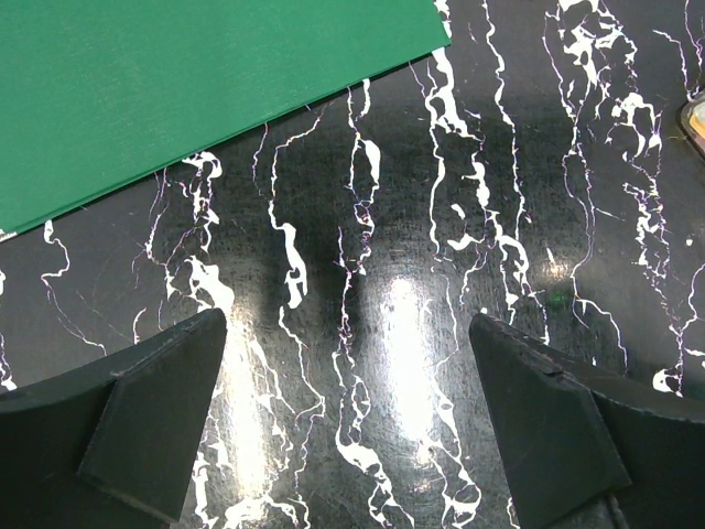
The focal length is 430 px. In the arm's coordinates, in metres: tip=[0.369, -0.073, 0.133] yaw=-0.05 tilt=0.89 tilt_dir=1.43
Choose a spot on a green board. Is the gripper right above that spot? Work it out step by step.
Green board: at (118, 88)
Going straight down, the gripper lands at: (329, 302)
Error right in the picture ~ -0.125 m
Error up in the picture ~ 0.125 m
Picture right, in the arm's axes = (cos(yaw), sin(yaw)) = (cos(-0.05), sin(-0.05)) = (0.999, -0.050)
Picture up, in the arm's axes = (-sin(yaw), cos(yaw)) = (0.050, 0.999)
Move = error right * picture right + error up * picture up = -0.125 * (0.999, -0.050) + 0.125 * (0.050, 0.999) = (-0.119, 0.131) m
Goal = tip + move = (0.369, -0.073) + (-0.119, 0.131) = (0.250, 0.058) m
Length of the move = sqrt((-0.119)**2 + 0.131**2) = 0.177 m
Lined up (within 0.02 m)? 0.177 >= 0.02, so no
